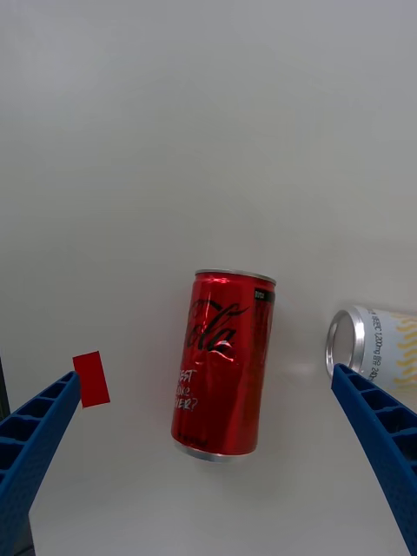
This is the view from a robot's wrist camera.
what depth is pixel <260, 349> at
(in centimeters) 19.6
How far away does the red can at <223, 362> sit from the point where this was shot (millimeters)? 188
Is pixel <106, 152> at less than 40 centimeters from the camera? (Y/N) Y
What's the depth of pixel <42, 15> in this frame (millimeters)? 273
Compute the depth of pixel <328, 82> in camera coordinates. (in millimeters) 270
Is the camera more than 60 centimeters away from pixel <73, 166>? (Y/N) N
